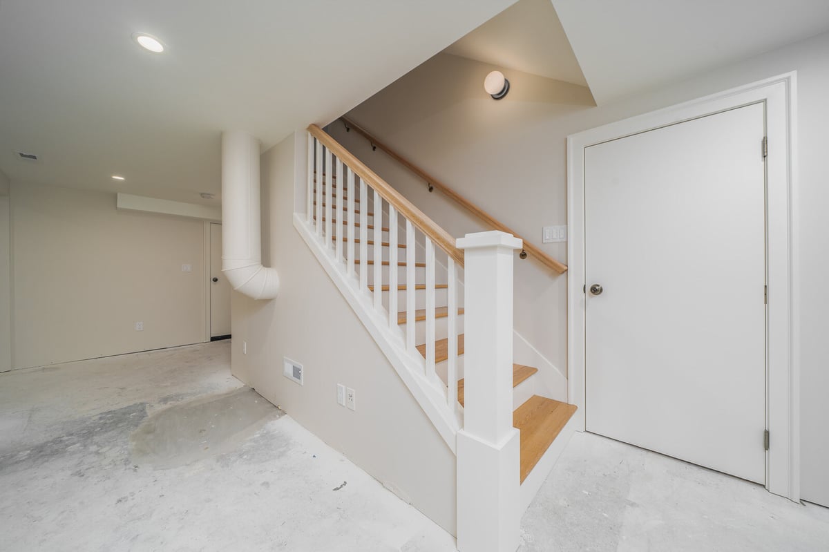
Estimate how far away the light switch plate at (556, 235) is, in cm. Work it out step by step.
Opposite edges: (542, 234), (566, 234)
Physical size ≈ 14.9 cm
Apparent size = 566 − 542 = 24 px
Focal length ≈ 300 px
Distance = focal length × physical size ÷ apparent size = 300 × 14.9 ÷ 24 = 186.2 cm
